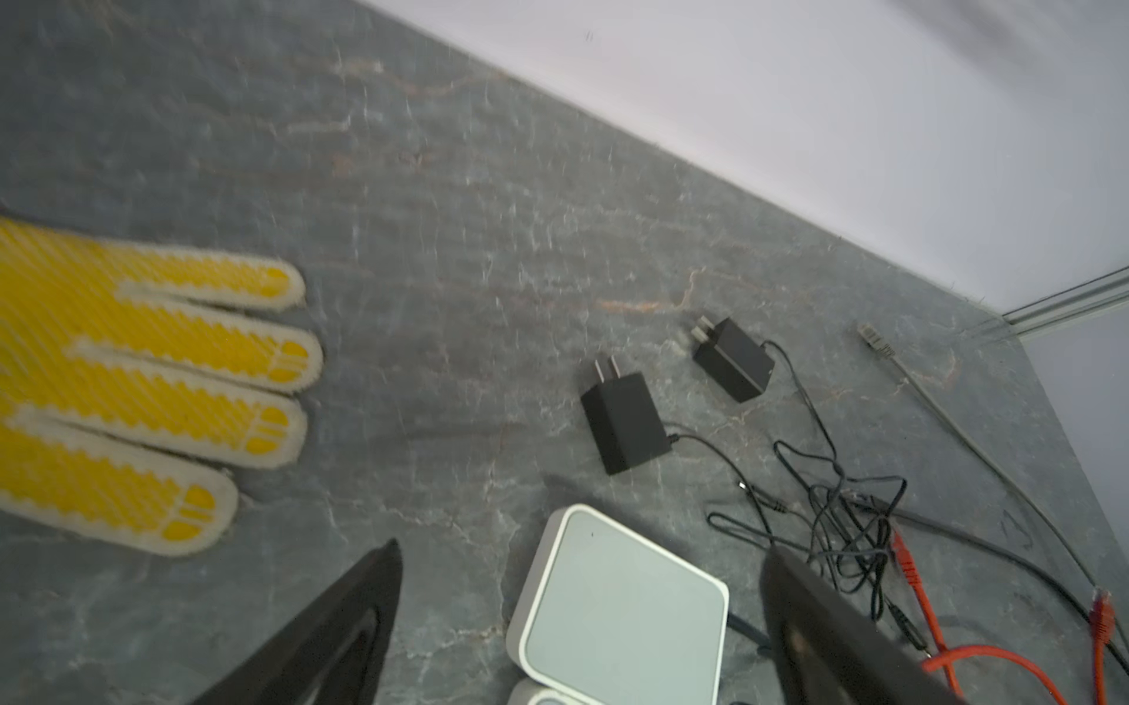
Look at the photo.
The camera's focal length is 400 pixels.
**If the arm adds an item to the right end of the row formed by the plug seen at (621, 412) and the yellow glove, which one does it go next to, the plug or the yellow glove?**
The plug.

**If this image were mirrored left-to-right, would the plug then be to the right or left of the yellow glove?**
Left.

